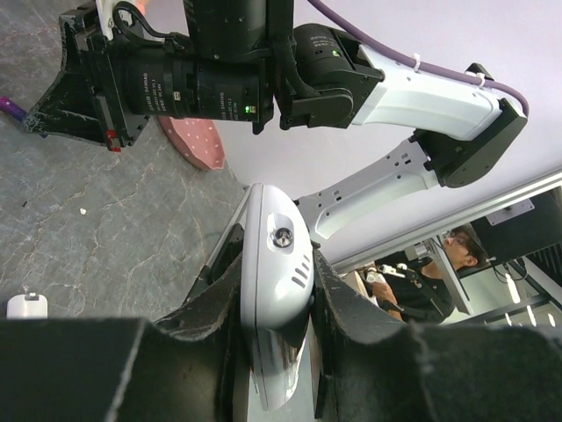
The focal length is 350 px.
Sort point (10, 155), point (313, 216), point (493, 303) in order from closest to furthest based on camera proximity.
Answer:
point (10, 155)
point (313, 216)
point (493, 303)

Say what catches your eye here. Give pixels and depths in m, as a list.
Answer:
- remote control [274, 281]: 0.084 m

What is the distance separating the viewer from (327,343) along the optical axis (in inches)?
3.46

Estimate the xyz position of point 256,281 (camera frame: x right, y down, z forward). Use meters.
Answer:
(-0.007, 0.017, 0.084)

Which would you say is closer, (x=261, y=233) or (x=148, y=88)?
(x=261, y=233)

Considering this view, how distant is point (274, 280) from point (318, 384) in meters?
0.046

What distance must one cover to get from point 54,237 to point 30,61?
0.645 feet

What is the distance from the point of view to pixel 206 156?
0.654 metres

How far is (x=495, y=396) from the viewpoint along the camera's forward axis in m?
0.030

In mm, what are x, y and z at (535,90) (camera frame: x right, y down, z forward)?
(529, -257, 724)

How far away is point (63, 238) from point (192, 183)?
0.289 meters

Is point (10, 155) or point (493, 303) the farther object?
point (493, 303)

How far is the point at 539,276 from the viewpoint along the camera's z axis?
3969mm

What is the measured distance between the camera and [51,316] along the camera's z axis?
26.4 cm

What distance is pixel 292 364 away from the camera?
101mm

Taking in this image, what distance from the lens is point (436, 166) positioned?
432 mm

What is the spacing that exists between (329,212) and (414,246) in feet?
2.364

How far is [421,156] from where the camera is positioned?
1.456 feet
